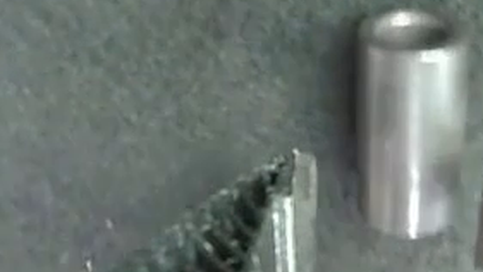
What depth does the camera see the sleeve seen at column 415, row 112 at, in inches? The z-distance from the camera to the sleeve seen at column 415, row 112 is 5.3 in.
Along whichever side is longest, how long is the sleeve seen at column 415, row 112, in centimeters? The longest measurement of the sleeve seen at column 415, row 112 is around 4.2 cm.
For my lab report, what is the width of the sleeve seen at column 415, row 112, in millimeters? The sleeve seen at column 415, row 112 measures 19 mm across.
